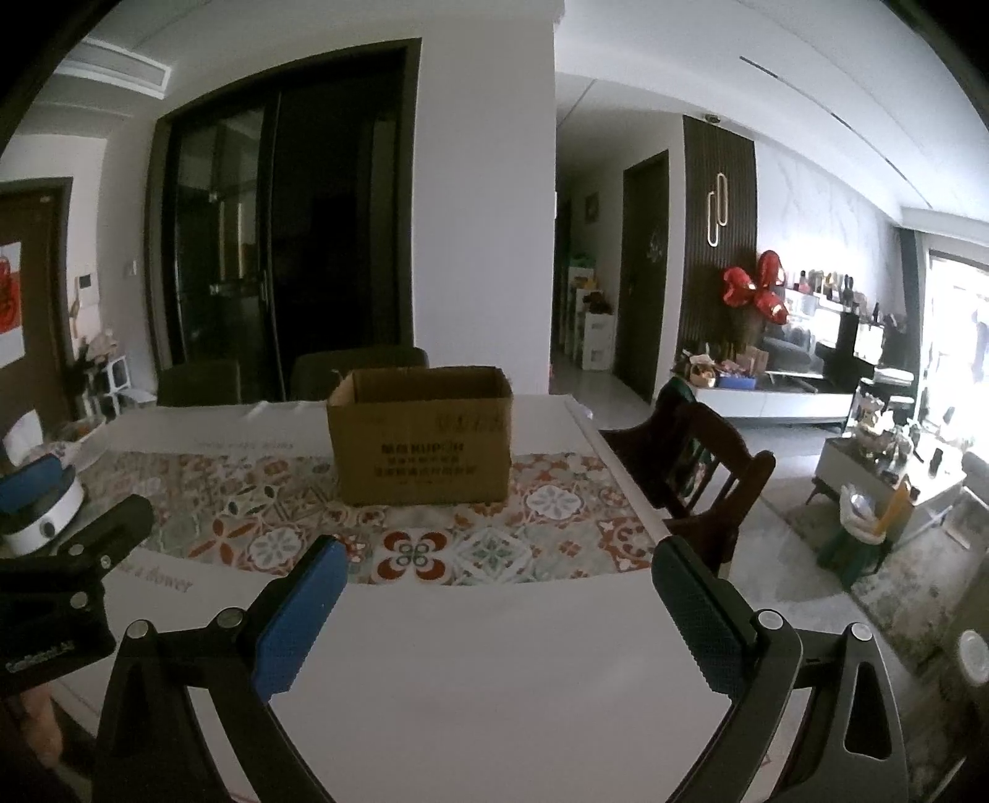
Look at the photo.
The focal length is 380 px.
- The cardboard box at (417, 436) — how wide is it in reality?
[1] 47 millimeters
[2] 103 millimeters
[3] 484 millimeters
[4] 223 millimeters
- 4
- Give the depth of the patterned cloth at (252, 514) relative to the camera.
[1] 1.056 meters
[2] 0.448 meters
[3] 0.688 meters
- 2
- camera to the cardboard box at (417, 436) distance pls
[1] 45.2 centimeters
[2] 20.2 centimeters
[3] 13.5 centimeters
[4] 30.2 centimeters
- 1
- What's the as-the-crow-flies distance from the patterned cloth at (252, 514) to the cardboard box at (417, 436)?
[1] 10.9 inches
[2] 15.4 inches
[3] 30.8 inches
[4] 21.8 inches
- 1
